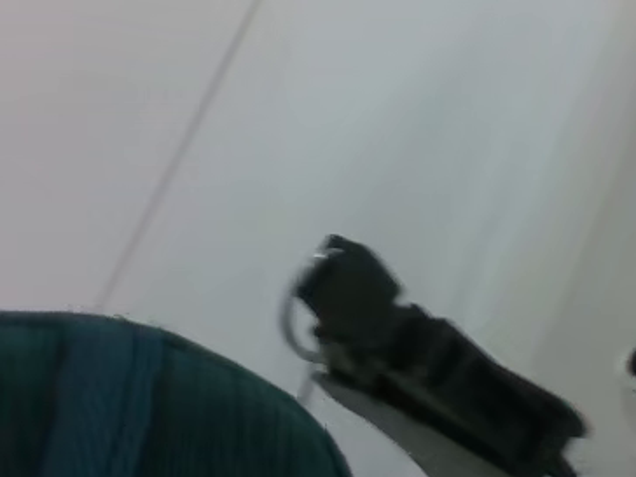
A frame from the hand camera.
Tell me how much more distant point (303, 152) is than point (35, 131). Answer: 20.6 centimeters
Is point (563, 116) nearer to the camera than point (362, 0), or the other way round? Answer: point (362, 0)
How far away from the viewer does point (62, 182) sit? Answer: 59.2 centimeters
